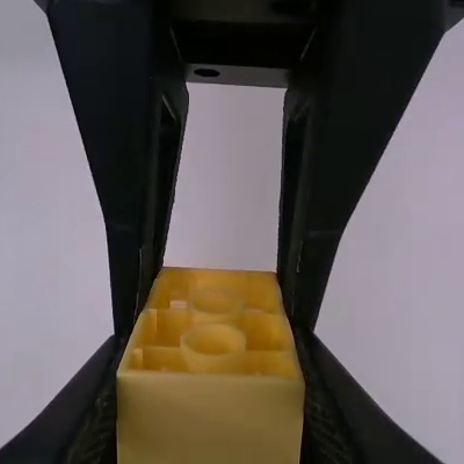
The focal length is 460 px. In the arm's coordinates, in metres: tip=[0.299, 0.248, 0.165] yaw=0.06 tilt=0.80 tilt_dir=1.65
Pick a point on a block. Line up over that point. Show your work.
Block: at (210, 419)
Spot straight below the gripper: (212, 357)
Offset right in the picture ≈ 0.000 m
Offset up in the picture ≈ -0.009 m
Picture right, in the arm's axes = (cos(yaw), sin(yaw)) = (cos(0.06), sin(0.06)) = (0.998, 0.060)
Picture up, in the arm's axes = (-sin(yaw), cos(yaw)) = (-0.060, 0.998)
Move = offset right × picture right + offset up × picture up = 0.000 × (0.998, 0.060) + (-0.009) × (-0.060, 0.998) = (0.001, -0.009) m
New position = tip + move = (0.299, 0.248) + (0.001, -0.009) = (0.300, 0.239) m
Length of the move = √(0.001² + (-0.009)²) = 0.009 m
Lined up already (within 0.02 m)? 0.009 < 0.02, so yes
